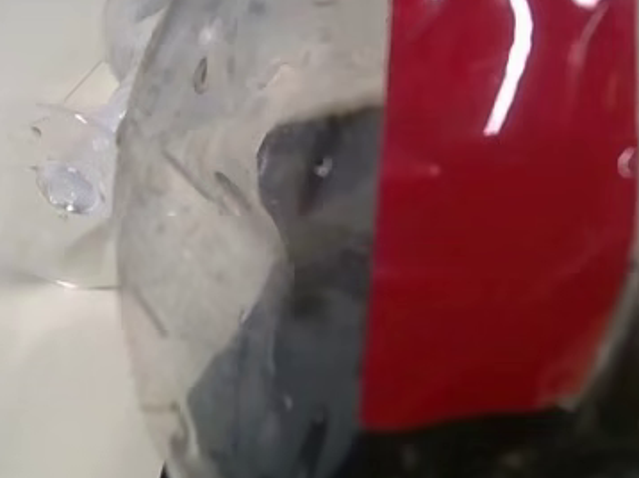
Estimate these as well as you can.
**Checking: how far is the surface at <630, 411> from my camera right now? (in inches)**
3.0

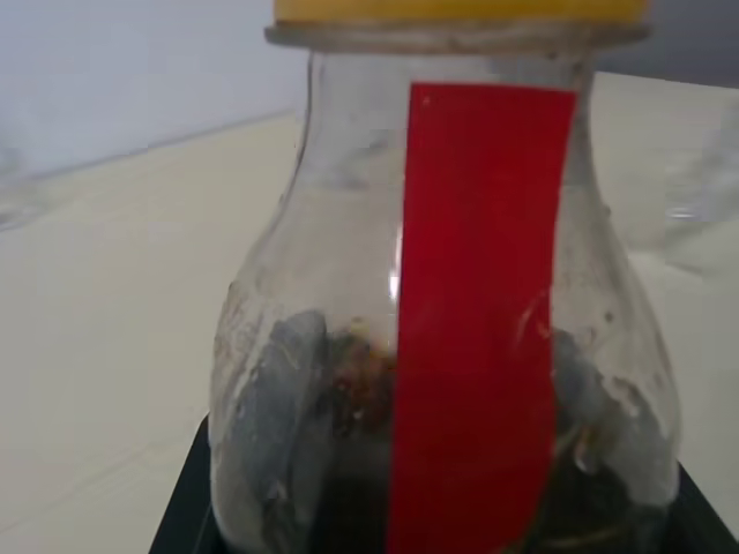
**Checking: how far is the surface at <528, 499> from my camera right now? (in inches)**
3.3

